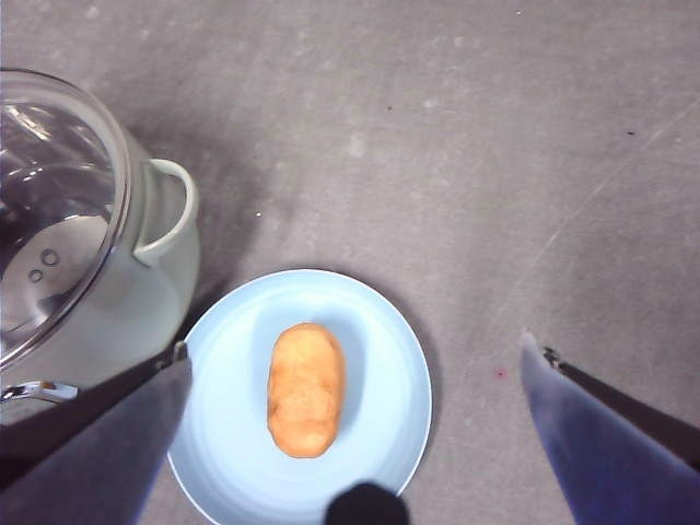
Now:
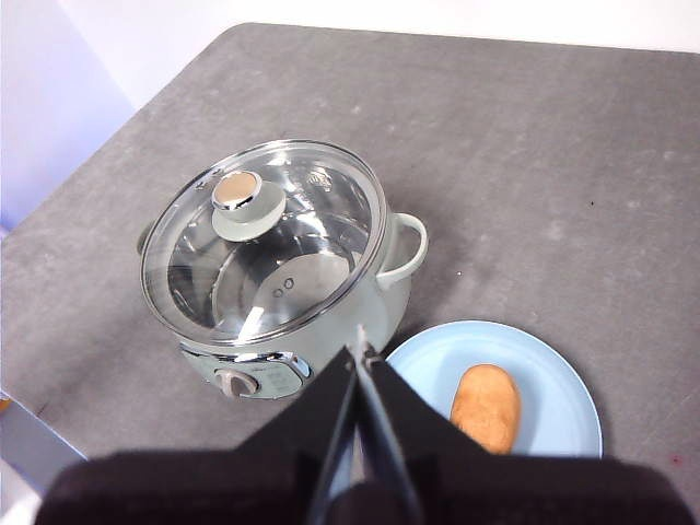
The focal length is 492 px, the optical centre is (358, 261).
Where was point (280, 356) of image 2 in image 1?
[22, 389]
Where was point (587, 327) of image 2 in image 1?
[402, 251]
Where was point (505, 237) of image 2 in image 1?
[304, 161]
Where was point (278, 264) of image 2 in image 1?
[18, 244]
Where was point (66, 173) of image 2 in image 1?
out of view
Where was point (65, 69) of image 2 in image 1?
out of view
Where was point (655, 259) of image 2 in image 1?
[458, 163]
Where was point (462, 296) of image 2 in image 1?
[266, 241]
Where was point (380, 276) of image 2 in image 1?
[138, 252]
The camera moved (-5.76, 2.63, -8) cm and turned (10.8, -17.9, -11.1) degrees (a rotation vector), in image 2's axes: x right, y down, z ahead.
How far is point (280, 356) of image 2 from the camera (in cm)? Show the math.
In image 1: (22, 389)
Lens distortion: small
Corrected for the turn = (22, 389) rotated by (-10.8, 17.9, 11.1) degrees = (178, 418)
Parallax in x = 178 − 280 = -102 px
Pixels from centre = 178 − 358 = -180 px
Depth = (focal length × move right − pixels from centre × move ahead) ÷ parallax = (492 × (-5.76) − (-180) × (-8)) ÷ (-102) = (-2833.92 − 1440) ÷ (-102) = -4273.92 ÷ (-102) = 41.9 cm
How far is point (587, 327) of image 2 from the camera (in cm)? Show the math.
In image 1: (402, 251)
Lens distortion: small
Corrected for the turn = (402, 251) rotated by (-10.8, 17.9, 11.1) degrees = (560, 373)
Parallax in y = 373 − 327 = 46 px
Pixels from centre = 373 − 261 = 112 px
Depth = (focal length × move down − pixels from centre × move ahead) ÷ parallax = (492 × 2.63 − 112 × (-8)) ÷ 46 = (1293.96 − (-896)) ÷ 46 = 2189.96 ÷ 46 = 47.6 cm
